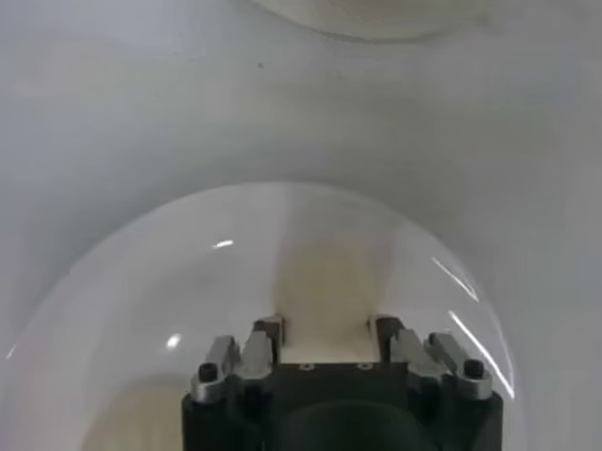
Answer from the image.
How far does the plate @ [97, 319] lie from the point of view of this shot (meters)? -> The camera is 0.228 meters from the plate @ [97, 319].
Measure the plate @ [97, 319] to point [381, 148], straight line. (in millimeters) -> Just about 195 millimeters.
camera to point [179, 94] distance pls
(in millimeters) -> Around 240 millimeters.
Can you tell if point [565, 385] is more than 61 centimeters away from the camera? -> No
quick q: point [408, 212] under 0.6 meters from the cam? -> Yes
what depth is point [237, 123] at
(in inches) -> Estimated at 9.6 inches.
